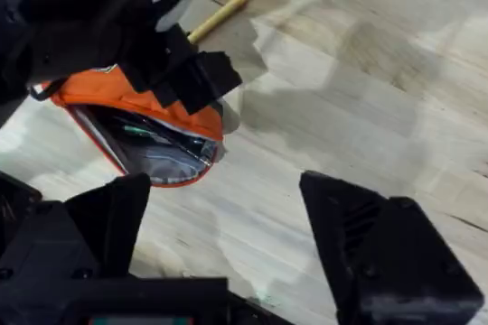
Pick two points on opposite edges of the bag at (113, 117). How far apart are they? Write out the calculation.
Actual span ≈ 19.3 cm
Endpoints: (51, 95), (215, 155)
Apparent span = √((215 - 51)² + (155 - 95)²) = 175 px
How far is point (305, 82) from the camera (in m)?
0.385
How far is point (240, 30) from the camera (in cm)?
38.0
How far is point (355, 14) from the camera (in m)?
0.348
